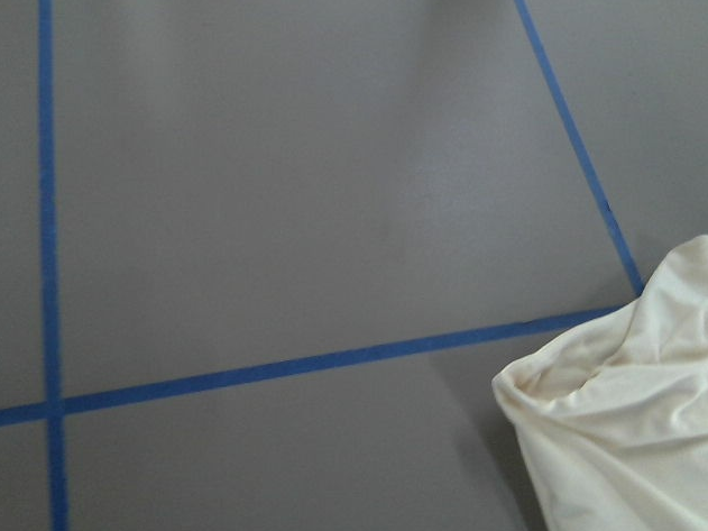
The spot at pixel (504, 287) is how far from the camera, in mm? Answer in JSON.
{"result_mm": 368}
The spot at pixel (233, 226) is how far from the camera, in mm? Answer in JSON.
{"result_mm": 358}
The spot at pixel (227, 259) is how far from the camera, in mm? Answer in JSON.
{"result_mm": 349}
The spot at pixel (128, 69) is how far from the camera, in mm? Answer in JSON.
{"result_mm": 393}
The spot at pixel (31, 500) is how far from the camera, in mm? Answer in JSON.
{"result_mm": 284}
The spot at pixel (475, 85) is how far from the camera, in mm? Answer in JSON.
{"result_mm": 431}
